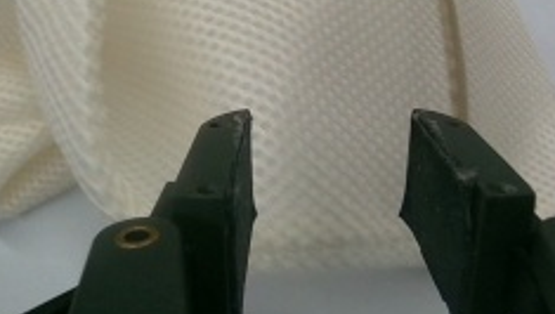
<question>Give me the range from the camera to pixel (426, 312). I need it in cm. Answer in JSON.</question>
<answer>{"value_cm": 19.1}</answer>
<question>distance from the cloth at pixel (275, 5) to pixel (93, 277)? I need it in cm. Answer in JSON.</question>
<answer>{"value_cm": 11.9}</answer>
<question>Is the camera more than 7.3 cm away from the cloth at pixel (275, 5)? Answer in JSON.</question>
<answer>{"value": true}</answer>
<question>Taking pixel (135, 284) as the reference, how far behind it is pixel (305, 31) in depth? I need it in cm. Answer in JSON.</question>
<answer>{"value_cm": 9.9}</answer>
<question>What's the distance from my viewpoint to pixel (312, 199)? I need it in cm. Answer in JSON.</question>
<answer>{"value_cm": 14.9}</answer>
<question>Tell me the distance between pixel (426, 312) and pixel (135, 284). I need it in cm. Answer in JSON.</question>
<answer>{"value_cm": 15.4}</answer>
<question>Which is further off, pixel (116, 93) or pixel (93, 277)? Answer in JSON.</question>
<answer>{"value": "pixel (116, 93)"}</answer>
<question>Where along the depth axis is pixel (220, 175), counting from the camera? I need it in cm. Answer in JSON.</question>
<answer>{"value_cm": 8.0}</answer>
